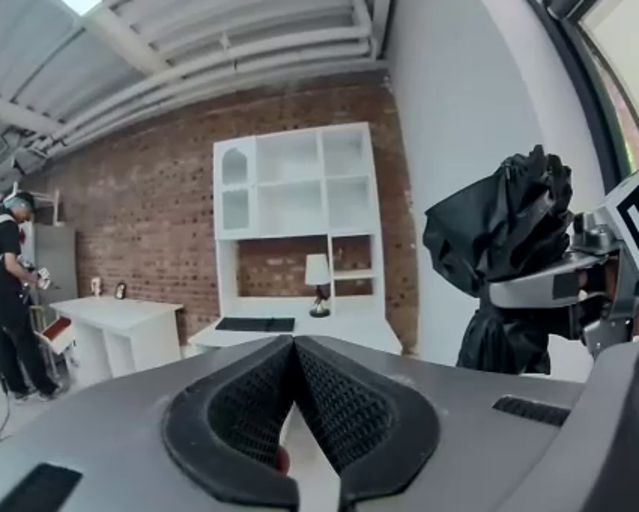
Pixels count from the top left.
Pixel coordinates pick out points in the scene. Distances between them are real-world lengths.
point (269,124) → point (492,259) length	1.79 meters
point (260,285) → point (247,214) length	0.59 meters
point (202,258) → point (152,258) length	0.55 meters
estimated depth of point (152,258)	1.72 meters
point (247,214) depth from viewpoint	1.31 meters
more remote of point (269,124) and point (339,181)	point (269,124)
